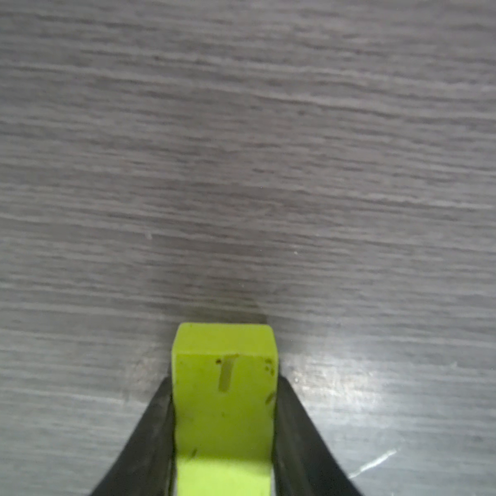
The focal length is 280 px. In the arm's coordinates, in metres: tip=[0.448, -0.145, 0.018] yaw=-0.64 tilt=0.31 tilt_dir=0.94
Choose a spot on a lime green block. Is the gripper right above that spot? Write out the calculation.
Lime green block: at (224, 355)
Going straight down, the gripper lands at: (218, 396)
Offset right in the image ≈ 0.001 m
Offset up in the image ≈ 0.025 m
Image right, in the arm's axes = (cos(yaw), sin(yaw)) = (cos(-0.64), sin(-0.64)) = (0.802, -0.597)
Image up, in the arm's axes = (-sin(yaw), cos(yaw)) = (0.597, 0.802)
Move = offset right * image right + offset up * image up = 0.001 * (0.802, -0.597) + 0.025 * (0.597, 0.802) = (0.016, 0.019) m
Goal = tip + move = (0.448, -0.145) + (0.016, 0.019) = (0.464, -0.126) m
Distance to move = sqrt(0.016^2 + 0.019^2) = 0.025 m
Lined up (within 0.02 m)? 0.025 >= 0.02, so no
